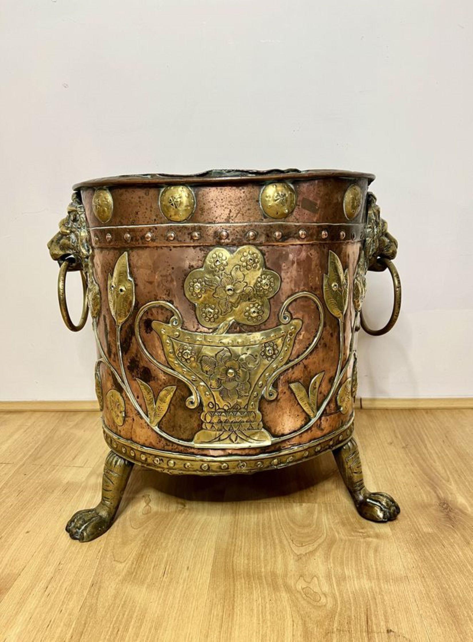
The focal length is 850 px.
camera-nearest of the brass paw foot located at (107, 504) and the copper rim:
The copper rim.
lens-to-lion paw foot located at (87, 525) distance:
94 cm.
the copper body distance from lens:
85 cm.
